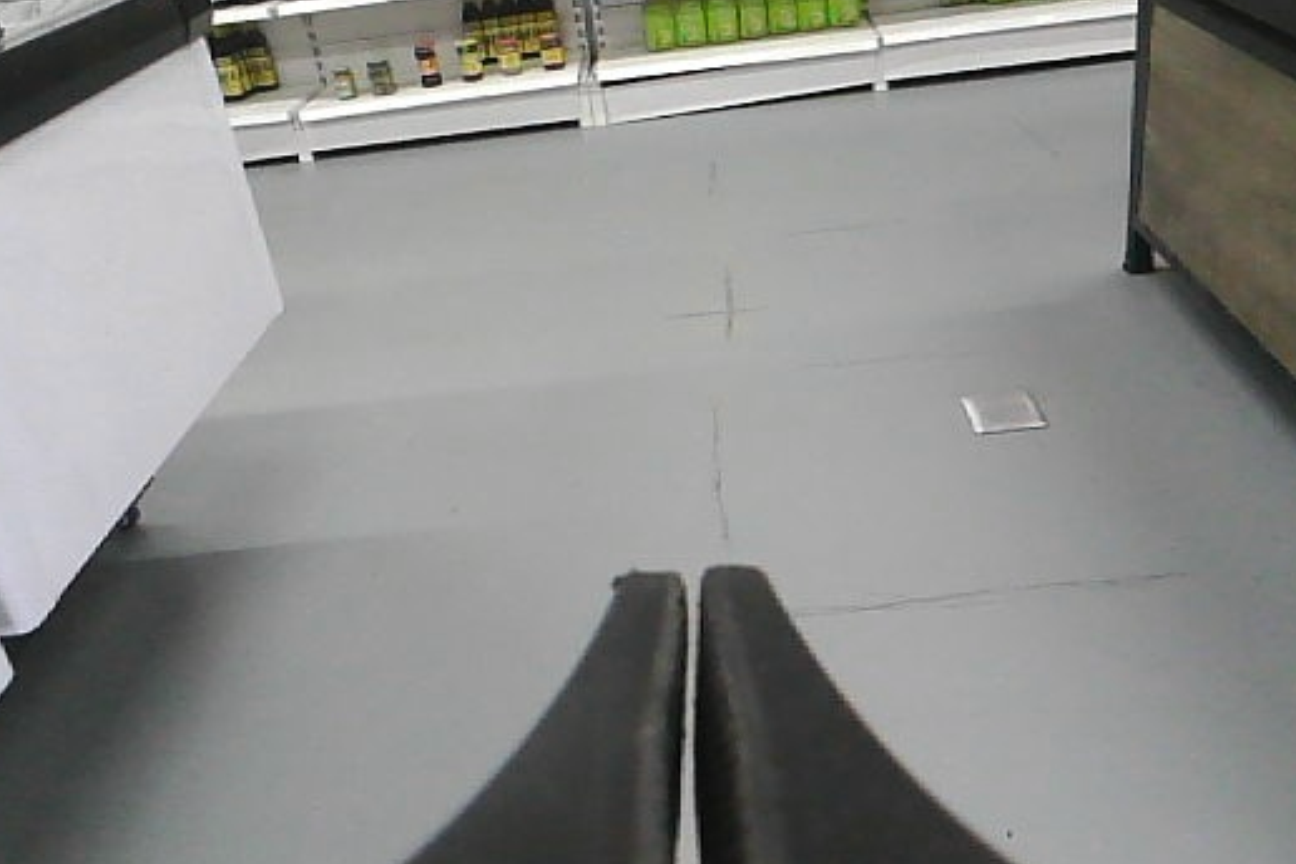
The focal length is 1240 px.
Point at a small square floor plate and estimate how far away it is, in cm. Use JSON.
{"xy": [1003, 410], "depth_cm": 202.8}
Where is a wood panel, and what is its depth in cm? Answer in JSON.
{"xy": [1292, 202], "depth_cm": 170.8}
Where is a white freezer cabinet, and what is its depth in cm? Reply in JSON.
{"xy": [64, 292], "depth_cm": 134.3}
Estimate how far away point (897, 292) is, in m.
2.506
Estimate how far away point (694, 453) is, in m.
2.029
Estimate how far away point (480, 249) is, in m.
3.044
